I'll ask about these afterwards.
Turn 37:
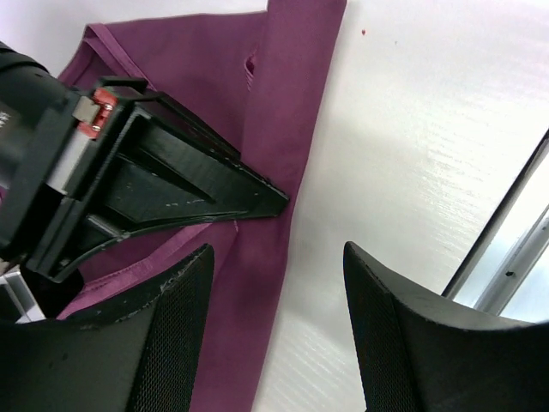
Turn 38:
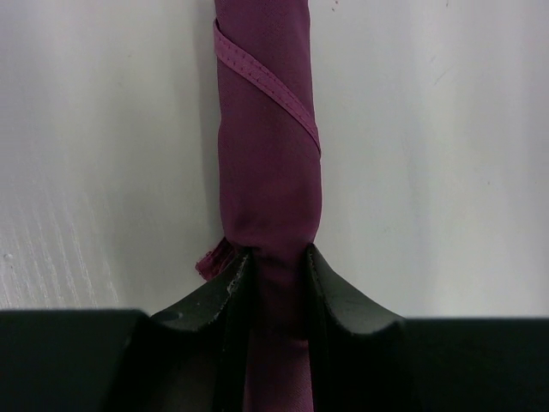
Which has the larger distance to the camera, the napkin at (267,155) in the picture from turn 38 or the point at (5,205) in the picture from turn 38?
the napkin at (267,155) in the picture from turn 38
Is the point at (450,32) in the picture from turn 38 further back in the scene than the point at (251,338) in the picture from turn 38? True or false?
true
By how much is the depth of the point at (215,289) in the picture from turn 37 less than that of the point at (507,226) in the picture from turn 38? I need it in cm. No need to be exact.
9 cm
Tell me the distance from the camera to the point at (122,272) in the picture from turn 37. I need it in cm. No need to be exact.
22 cm
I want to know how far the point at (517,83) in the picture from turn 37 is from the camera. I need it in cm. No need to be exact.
14 cm
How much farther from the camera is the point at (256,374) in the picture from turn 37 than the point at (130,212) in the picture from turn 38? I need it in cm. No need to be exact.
6 cm
